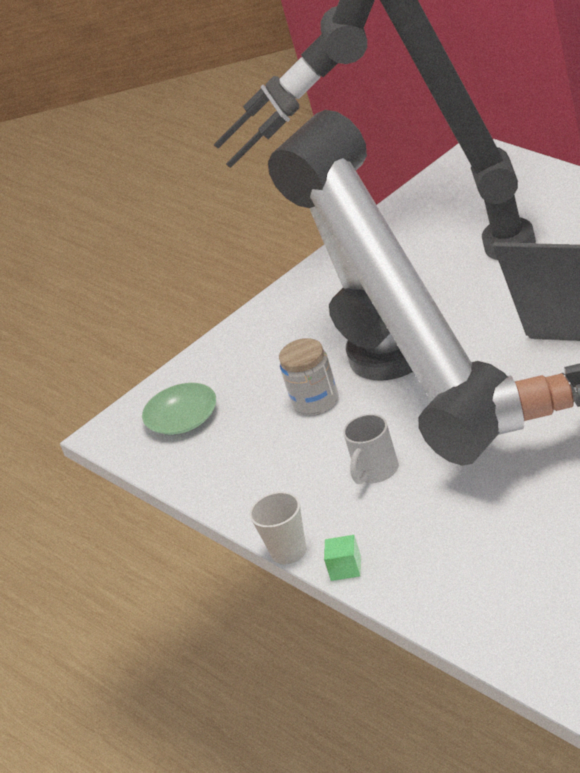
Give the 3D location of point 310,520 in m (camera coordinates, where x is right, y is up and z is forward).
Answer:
(0.031, -0.199, 3.088)

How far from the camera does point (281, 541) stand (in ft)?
9.804

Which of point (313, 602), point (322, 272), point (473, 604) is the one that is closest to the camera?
point (473, 604)

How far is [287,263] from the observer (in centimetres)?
490.5

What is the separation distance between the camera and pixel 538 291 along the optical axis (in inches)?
125.76

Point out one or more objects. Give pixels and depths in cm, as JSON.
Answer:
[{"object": "cup", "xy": [280, 526], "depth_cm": 296.7}, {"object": "jar", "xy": [308, 377], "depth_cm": 323.1}]

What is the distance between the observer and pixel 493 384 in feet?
9.755

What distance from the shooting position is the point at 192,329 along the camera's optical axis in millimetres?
4790

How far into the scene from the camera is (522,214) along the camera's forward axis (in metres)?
3.580

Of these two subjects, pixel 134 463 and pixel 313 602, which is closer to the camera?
pixel 134 463

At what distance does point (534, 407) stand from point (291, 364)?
43.3cm

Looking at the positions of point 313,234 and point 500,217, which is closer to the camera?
point 500,217

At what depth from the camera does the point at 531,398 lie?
2974mm

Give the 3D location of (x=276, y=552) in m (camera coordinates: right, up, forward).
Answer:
(-0.020, -0.240, 3.010)

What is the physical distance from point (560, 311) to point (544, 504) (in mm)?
371

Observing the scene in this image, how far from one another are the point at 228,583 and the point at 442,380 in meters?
1.206

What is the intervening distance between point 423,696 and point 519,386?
915 mm

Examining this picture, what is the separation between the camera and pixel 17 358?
4875 millimetres
